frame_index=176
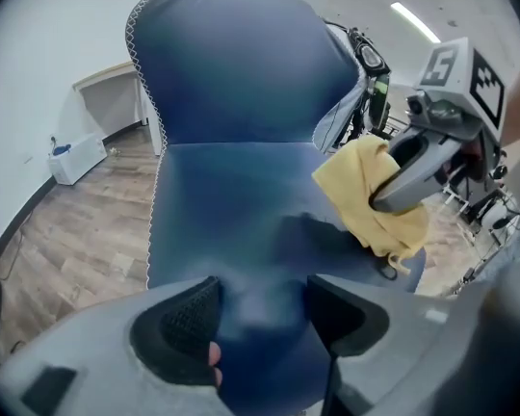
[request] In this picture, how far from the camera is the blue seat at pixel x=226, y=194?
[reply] 176 millimeters.
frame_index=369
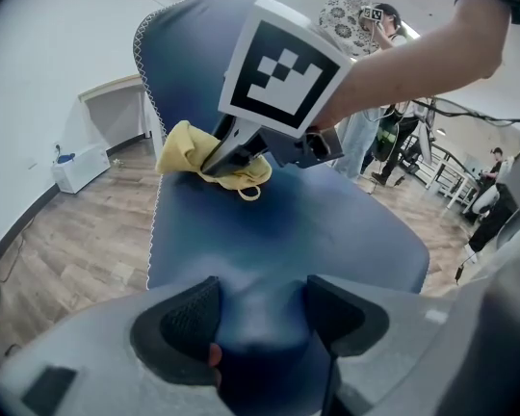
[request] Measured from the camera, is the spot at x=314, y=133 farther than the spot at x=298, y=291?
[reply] Yes.
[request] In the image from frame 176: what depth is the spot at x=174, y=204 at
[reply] 150 millimeters.
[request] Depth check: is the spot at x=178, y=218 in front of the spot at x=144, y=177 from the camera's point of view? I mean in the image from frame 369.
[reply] Yes.
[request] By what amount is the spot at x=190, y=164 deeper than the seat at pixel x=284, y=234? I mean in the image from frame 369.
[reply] 26 millimeters.
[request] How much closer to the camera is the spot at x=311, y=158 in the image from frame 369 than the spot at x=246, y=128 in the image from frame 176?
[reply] 126 millimeters.
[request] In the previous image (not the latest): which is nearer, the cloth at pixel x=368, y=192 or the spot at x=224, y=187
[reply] The cloth at pixel x=368, y=192.
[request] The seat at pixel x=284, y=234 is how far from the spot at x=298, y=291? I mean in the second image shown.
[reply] 59 millimeters.
